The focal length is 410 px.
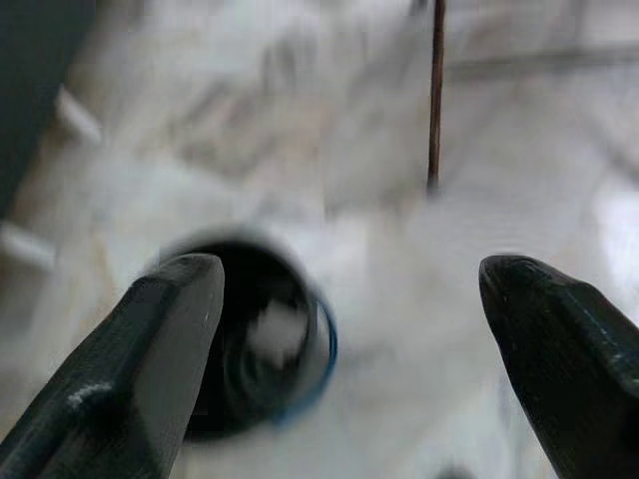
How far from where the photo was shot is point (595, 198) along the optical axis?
0.82m

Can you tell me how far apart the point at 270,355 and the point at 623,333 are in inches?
30.59

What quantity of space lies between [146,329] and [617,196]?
983 millimetres

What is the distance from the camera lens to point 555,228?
811 millimetres

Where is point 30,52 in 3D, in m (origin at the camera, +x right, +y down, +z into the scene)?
(-0.633, -0.403, 0.870)

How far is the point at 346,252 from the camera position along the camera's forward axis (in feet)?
2.85

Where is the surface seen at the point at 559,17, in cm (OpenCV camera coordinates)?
(60.0, -56.0, 101.7)

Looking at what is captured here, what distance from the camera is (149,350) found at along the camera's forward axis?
0.198 ft

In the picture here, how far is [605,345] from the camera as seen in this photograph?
0.198 feet

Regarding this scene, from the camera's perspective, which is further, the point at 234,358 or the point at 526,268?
the point at 234,358

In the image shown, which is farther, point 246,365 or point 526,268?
point 246,365

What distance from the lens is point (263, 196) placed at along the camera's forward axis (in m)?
0.97

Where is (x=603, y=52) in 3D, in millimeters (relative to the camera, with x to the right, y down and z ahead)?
(660, -437, 943)

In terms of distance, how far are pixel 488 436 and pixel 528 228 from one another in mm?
408

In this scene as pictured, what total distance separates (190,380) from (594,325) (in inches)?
2.90

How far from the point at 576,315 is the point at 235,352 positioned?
2.619 ft

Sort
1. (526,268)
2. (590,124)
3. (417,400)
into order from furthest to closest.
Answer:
1. (590,124)
2. (417,400)
3. (526,268)

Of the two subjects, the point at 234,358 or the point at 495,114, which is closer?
the point at 234,358

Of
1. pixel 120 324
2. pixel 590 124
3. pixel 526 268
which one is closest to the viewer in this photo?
pixel 120 324

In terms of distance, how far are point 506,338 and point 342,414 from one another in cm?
74.9

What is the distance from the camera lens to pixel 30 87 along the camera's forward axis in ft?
2.86

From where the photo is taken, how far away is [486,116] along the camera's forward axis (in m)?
0.94

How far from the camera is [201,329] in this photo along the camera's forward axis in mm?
86
